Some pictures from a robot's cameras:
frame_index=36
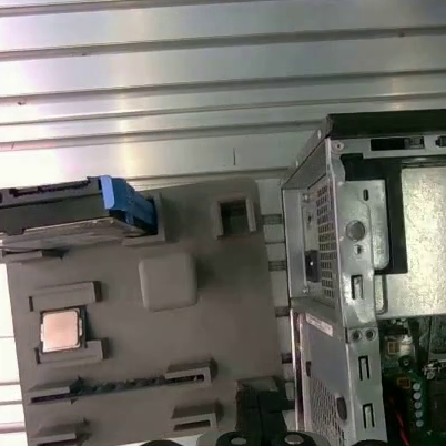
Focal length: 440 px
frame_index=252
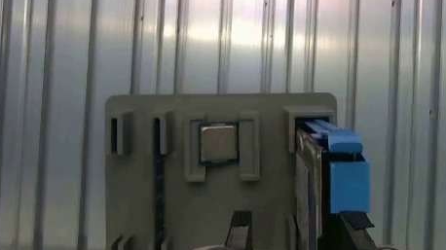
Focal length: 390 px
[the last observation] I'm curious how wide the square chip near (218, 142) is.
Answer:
roughly 1.3 inches
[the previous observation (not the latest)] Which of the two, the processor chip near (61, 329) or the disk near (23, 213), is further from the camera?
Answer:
The processor chip, it's more distant.
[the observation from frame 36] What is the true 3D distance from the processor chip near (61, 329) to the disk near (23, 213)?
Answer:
Approximately 6.4 inches.
